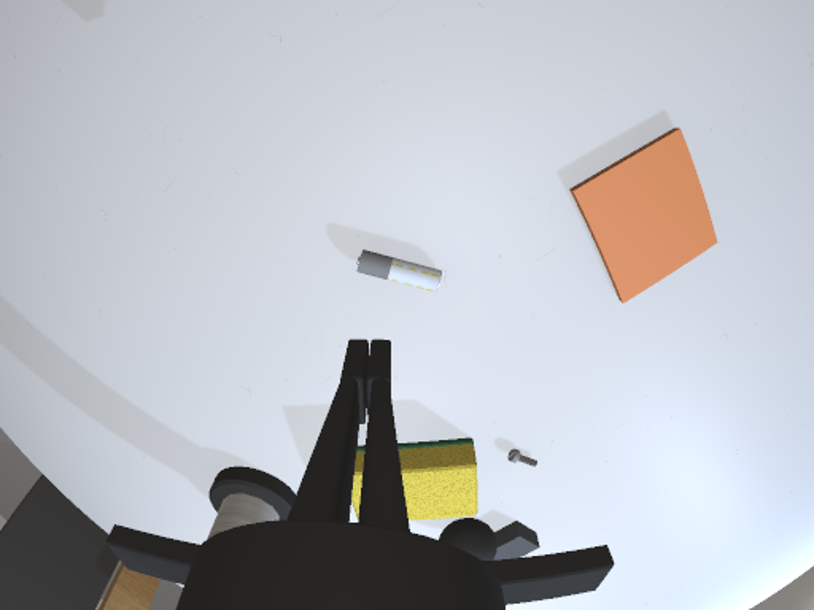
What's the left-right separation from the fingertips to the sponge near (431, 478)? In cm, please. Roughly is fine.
3 cm to the right, more or less.

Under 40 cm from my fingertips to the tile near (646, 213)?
Yes

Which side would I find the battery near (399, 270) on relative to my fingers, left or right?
Should be right.

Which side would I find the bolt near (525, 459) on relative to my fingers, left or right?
Right, no doubt.

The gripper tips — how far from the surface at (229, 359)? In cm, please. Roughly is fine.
I estimate 19 cm.

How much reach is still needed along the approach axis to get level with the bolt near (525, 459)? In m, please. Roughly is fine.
I'd say 0.11 m.

